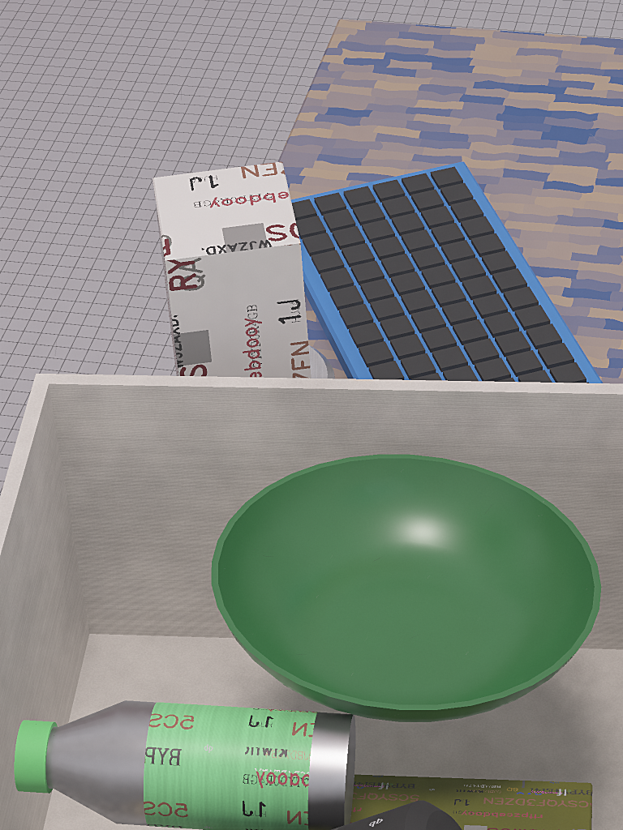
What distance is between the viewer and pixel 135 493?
126.2 cm

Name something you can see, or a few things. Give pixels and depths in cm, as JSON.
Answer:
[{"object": "bowl", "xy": [406, 586], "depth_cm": 116.6}]

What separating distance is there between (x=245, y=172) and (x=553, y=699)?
303 mm

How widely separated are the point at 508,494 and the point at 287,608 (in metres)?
0.116

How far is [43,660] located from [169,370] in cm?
156.3

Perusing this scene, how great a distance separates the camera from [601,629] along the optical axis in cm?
129.0

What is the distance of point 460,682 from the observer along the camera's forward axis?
1.117m

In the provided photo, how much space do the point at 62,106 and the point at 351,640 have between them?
2136mm

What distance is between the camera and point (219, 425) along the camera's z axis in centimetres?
122.9

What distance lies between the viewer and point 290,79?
10.527 feet

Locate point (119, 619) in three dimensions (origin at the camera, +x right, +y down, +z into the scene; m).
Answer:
(-0.098, 0.105, 1.320)

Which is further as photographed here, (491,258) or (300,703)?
(491,258)

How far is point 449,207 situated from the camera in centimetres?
158.2

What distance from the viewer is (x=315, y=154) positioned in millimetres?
1660

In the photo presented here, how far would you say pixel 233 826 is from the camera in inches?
41.99

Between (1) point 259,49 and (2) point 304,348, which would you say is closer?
(2) point 304,348

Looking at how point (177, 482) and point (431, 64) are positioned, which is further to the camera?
point (431, 64)

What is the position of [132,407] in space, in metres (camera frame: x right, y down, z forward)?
(-0.085, -0.004, 1.227)
